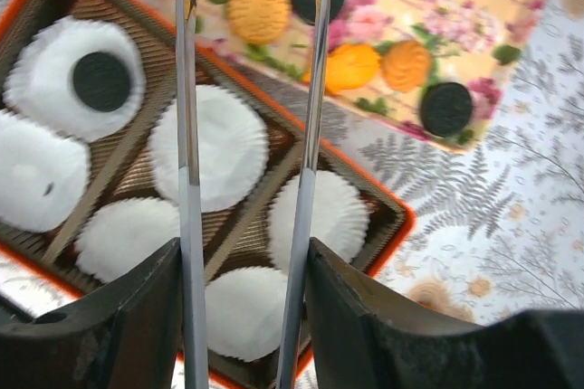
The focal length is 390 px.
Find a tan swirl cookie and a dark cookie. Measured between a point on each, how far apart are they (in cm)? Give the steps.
Tan swirl cookie: pixel (406, 63), depth ≈ 32.1 cm
Dark cookie: pixel (100, 71), depth ≈ 30.0 cm
Difference in the image plane ≈ 24.5 cm
Depth difference = 32.1 − 30.0 = 2.1 cm
Straight-line distance = √(difference in the image plane² + depth difference²) = √(24.5² + 2.1²) = 24.6 cm
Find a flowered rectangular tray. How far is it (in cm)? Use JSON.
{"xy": [470, 15], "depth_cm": 33.2}
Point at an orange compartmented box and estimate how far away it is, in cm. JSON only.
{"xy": [81, 0], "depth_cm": 29.5}
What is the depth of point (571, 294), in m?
0.392
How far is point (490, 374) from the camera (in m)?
0.039
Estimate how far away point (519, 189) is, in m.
0.367
